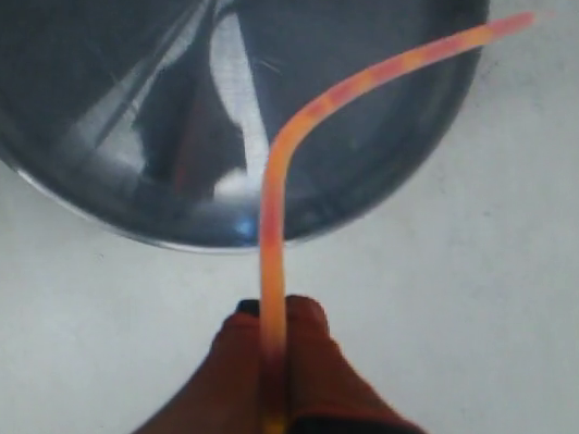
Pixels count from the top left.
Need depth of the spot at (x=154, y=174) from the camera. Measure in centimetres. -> 24.8
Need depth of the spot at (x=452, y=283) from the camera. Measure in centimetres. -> 29.1
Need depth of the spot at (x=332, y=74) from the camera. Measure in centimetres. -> 26.2
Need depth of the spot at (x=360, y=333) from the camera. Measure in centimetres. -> 28.2
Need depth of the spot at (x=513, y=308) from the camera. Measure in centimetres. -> 30.1
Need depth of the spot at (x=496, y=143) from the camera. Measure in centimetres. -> 28.7
